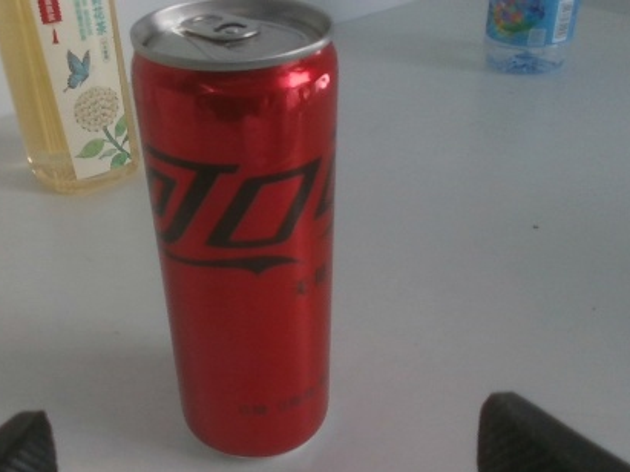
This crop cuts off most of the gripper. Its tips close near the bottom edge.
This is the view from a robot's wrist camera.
How far apart are the jaw tips and the yellowish tea bottle (cm)? Just the number. 31.3
how far is the hand from the can at (236, 59) at the finger tips
I need it in cm. Just the number. 9.2
